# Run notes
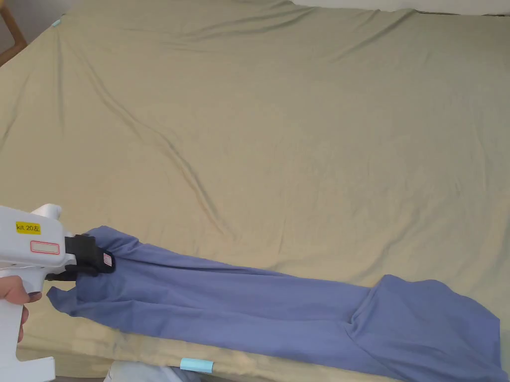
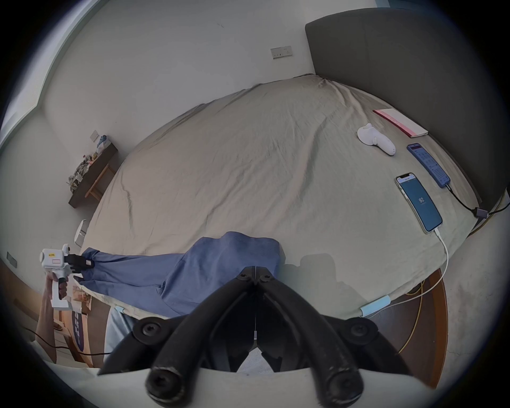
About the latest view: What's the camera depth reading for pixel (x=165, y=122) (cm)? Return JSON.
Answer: {"result_cm": 119.8}
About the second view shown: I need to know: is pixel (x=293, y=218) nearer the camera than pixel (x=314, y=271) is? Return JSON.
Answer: {"result": false}
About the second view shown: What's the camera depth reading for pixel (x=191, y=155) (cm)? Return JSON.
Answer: {"result_cm": 55.6}
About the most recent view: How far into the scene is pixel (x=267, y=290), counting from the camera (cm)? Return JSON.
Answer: {"result_cm": 7.6}
